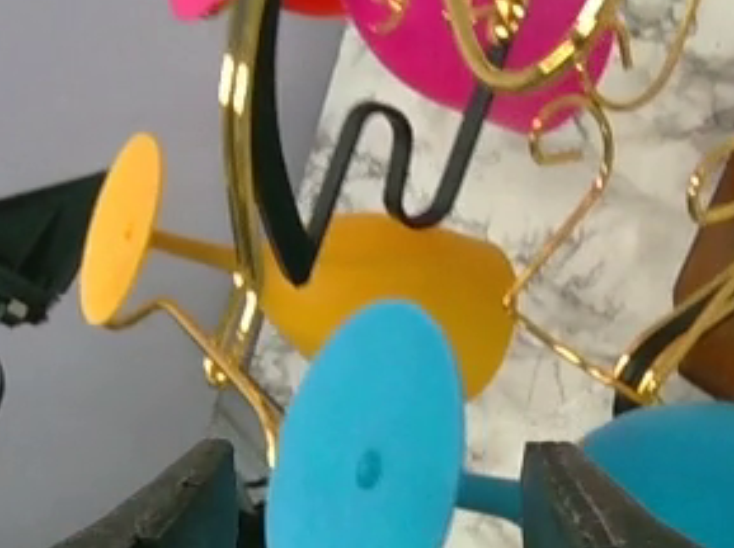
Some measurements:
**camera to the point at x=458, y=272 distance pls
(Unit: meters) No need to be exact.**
Roughly 0.42 m.

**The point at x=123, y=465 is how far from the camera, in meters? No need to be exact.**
Roughly 0.97 m.

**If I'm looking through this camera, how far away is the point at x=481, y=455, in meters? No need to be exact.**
Roughly 0.62 m.

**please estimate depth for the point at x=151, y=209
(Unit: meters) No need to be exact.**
Roughly 0.36 m.

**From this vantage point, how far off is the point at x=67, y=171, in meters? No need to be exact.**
Roughly 0.87 m.

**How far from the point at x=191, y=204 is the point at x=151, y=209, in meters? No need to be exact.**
Roughly 0.58 m.

